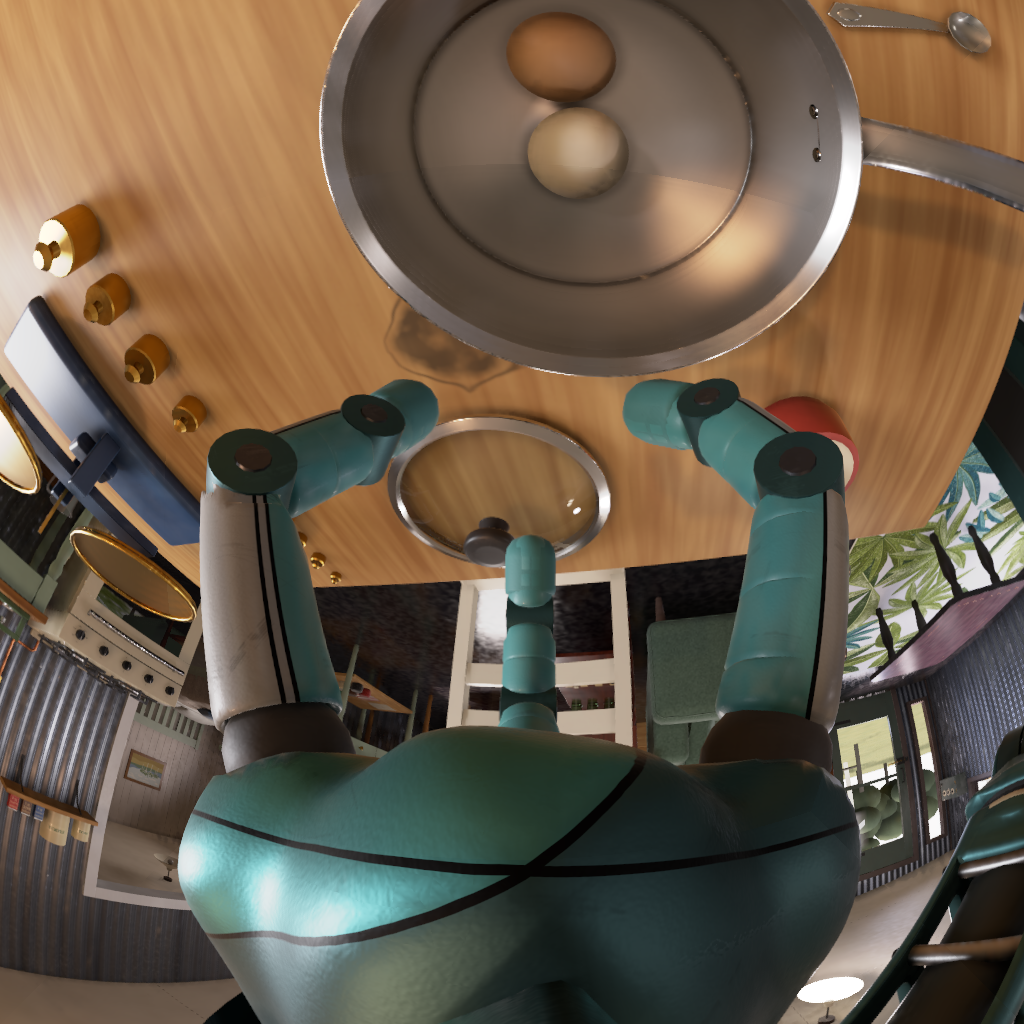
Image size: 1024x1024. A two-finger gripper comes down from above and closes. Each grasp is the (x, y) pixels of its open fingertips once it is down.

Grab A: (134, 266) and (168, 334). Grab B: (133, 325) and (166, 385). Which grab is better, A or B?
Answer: B

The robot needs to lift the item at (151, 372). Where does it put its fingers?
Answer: [[130, 329], [171, 382]]

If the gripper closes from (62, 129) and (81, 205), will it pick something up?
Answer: No

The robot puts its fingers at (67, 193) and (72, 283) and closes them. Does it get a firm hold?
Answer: Yes

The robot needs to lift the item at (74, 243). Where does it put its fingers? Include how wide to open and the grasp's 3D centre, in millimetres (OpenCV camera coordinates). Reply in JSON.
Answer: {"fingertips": [[57, 200], [83, 280]], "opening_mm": 70, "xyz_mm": [-315, -194, 156]}

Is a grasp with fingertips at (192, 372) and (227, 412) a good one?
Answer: No

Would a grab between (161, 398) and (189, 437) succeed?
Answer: No

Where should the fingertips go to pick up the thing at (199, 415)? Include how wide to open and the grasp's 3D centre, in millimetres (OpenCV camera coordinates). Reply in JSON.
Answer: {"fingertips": [[174, 391], [204, 432]], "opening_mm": 46, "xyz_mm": [-272, -84, 298]}

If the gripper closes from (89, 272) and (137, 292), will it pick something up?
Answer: No

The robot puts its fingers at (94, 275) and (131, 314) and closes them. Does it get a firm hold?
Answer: Yes

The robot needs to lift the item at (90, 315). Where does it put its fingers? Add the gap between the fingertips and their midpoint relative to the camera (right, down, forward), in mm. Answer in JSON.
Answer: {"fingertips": [[97, 266], [127, 325]], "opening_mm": 57, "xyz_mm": [-299, -161, 206]}

